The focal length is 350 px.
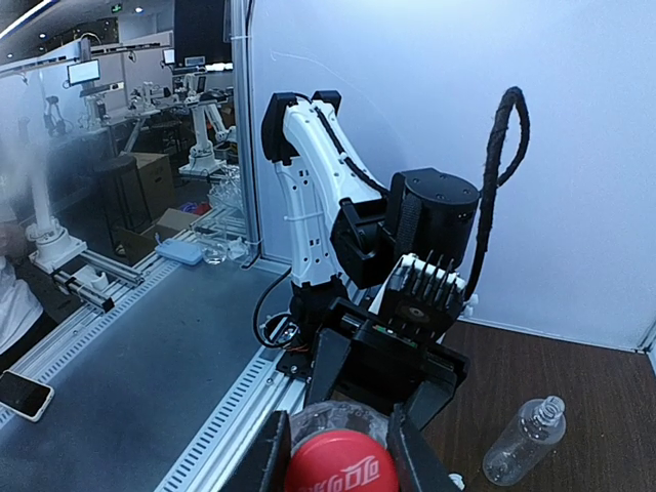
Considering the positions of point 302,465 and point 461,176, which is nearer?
point 302,465

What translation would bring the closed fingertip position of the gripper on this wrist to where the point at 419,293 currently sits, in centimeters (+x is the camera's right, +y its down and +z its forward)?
(3.5, -3.4, 5.1)

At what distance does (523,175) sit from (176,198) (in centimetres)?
294.0

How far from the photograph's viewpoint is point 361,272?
30.5 cm

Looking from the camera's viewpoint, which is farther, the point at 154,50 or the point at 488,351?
the point at 154,50

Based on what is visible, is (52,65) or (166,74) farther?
(166,74)

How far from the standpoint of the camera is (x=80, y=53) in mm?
2354

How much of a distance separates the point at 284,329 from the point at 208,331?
0.151m

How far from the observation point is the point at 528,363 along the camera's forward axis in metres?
0.568

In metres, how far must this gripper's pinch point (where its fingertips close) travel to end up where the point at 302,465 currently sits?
0.019

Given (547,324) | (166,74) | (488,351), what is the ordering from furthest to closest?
(166,74) > (547,324) > (488,351)

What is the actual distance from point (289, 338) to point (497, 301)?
0.442m

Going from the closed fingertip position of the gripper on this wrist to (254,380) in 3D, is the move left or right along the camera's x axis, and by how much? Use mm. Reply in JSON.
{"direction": "left", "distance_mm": 133}

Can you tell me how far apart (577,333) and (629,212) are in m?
0.305

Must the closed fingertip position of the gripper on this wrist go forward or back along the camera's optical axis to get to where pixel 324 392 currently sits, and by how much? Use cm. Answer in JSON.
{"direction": "forward", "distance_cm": 8.6}

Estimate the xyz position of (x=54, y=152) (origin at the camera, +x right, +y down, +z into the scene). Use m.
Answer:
(-2.498, -0.823, 2.356)

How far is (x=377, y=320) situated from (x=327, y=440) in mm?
131

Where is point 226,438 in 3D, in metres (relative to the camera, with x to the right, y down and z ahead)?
(-0.159, 0.289, 0.446)

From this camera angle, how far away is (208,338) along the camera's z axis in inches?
24.55

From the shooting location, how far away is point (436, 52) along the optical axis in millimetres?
510

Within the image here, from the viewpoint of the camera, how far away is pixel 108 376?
515mm

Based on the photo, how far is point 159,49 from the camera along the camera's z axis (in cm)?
323.1

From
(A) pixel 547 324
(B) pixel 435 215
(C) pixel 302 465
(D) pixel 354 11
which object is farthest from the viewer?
(A) pixel 547 324

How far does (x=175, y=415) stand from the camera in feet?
1.545

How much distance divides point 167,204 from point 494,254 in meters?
2.735

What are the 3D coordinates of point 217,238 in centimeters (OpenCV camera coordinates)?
(-31.4, -1.5, 91.7)

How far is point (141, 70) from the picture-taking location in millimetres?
3049
